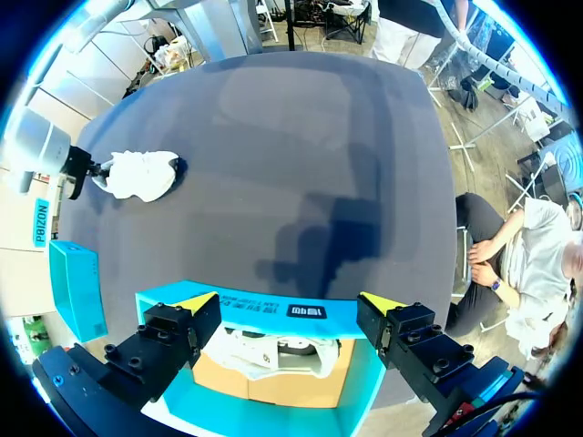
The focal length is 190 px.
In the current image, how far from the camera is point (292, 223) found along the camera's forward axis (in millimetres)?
347

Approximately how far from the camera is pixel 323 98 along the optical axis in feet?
1.220

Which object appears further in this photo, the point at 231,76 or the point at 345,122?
the point at 231,76

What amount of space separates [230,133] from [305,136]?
0.538ft

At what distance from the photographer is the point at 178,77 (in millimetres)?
427

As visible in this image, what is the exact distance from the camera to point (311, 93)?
37.6 centimetres

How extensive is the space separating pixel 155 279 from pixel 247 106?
0.461 m

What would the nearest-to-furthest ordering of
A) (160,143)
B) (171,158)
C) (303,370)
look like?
(303,370), (171,158), (160,143)

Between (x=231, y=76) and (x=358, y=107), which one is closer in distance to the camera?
(x=358, y=107)

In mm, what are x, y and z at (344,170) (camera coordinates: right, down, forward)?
(105, -100, 350)

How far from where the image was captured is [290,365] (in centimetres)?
23.5

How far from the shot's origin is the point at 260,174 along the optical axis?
362 millimetres

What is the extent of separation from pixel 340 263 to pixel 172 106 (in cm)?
60.8

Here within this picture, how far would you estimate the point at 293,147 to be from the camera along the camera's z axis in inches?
14.30

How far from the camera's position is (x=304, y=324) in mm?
217

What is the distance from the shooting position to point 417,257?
0.321m

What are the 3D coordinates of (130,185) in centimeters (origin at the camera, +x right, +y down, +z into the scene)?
(-38.3, -9.1, 34.0)

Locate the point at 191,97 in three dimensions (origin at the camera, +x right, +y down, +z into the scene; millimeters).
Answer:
(-277, -353, 406)

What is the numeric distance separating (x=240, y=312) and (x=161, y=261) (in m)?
0.260

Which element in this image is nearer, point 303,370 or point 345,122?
point 303,370

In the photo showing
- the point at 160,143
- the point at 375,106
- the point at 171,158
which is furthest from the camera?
the point at 160,143

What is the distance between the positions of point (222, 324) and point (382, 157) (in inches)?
15.77

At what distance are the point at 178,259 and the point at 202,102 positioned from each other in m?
0.399
